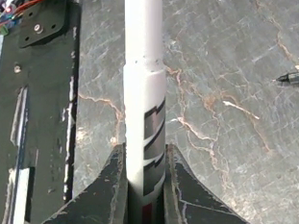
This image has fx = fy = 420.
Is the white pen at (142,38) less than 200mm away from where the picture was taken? yes
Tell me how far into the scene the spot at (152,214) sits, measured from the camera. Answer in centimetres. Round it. 11
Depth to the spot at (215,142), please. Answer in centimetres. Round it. 32
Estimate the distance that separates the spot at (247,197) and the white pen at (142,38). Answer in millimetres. 219
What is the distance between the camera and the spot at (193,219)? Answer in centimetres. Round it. 8
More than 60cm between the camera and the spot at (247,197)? no
